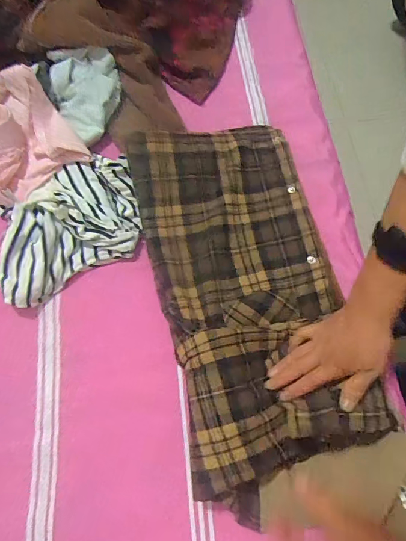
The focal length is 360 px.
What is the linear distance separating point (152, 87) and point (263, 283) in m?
0.390

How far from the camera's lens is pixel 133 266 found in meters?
0.546

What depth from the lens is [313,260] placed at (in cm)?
51.2

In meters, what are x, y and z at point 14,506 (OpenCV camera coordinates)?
(-0.223, 0.279, 0.453)

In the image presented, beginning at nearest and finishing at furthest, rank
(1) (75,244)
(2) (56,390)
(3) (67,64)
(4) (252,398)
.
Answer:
(4) (252,398), (2) (56,390), (1) (75,244), (3) (67,64)

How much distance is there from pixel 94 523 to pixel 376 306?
405mm

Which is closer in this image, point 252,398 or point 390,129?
point 252,398

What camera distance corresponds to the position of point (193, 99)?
664mm

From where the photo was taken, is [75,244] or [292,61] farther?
[292,61]

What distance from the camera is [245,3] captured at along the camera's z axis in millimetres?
737

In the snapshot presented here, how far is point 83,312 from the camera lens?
0.515m

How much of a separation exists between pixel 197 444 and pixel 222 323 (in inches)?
5.70

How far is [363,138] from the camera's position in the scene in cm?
140.9

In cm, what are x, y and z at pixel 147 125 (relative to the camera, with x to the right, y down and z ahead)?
(-9.5, -24.8, 61.3)

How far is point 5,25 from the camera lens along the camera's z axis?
0.692m

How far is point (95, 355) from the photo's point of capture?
0.500m

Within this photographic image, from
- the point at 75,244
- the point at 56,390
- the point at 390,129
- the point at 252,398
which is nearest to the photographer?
the point at 252,398

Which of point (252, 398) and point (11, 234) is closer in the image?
point (252, 398)

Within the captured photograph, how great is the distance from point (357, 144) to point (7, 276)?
4.545 ft

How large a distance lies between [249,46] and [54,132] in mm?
422

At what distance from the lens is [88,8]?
61.3 cm

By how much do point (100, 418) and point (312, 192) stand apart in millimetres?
462

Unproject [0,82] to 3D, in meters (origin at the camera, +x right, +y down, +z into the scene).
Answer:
(-0.318, -0.296, 0.571)
